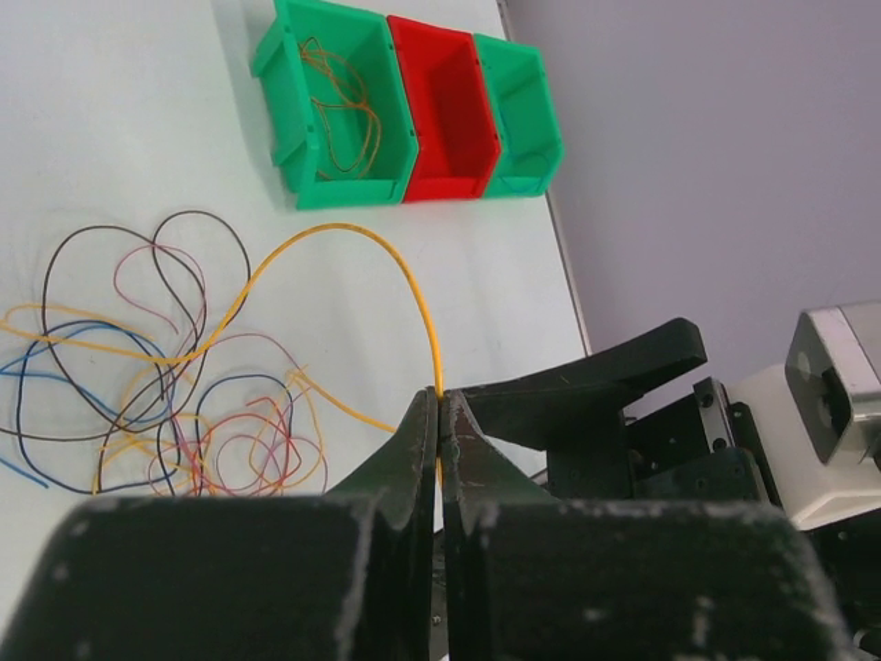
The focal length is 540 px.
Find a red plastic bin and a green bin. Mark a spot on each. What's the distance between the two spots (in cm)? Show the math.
Red plastic bin: pixel (438, 61), depth ≈ 63.3 cm
Green bin: pixel (355, 35), depth ≈ 53.9 cm
Difference across the image ≈ 8.5 cm
Depth difference = 63.3 - 53.9 = 9.4 cm
Total distance = sqrt(difference across the image^2 + depth difference^2) = sqrt(8.5^2 + 9.4^2) = 12.7 cm
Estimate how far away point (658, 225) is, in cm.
74.9
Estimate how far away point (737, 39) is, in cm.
63.2
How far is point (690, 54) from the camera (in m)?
0.672
